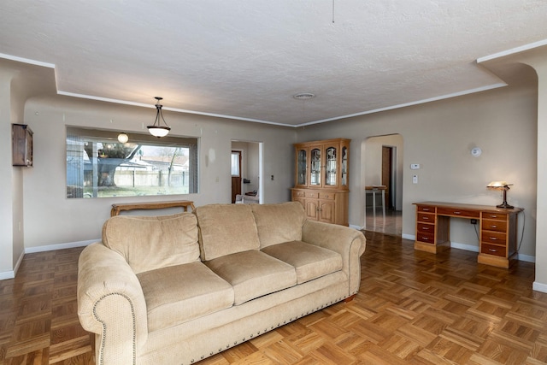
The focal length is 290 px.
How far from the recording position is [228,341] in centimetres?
193

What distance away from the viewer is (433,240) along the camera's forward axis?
4363 mm

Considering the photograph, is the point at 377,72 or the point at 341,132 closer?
the point at 377,72

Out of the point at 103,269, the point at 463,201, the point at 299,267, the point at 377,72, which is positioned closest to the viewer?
the point at 103,269

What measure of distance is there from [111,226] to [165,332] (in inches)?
36.4

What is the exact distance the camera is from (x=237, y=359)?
1898 millimetres

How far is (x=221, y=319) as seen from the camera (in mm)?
1890

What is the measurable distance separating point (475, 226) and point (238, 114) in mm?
4243

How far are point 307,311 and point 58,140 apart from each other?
454 centimetres

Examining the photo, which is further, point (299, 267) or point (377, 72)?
point (377, 72)

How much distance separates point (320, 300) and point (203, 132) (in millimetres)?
4370

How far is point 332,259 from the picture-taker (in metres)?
2.56

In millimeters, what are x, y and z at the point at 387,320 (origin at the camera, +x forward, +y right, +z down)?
(2363, 924, 1122)

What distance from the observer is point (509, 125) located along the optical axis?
13.3 ft

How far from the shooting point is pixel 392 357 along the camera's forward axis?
190 cm

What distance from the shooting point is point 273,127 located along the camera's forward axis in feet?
22.2

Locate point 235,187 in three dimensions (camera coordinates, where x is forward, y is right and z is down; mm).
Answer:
(9398, -1225, 165)

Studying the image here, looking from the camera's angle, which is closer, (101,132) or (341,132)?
(101,132)

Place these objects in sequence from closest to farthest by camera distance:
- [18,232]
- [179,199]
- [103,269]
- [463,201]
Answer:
[103,269]
[18,232]
[463,201]
[179,199]

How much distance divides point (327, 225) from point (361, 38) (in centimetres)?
170

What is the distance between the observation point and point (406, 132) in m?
5.25

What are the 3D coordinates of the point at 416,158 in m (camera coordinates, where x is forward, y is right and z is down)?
(5.12, 2.51, -0.42)

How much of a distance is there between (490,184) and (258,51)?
364cm
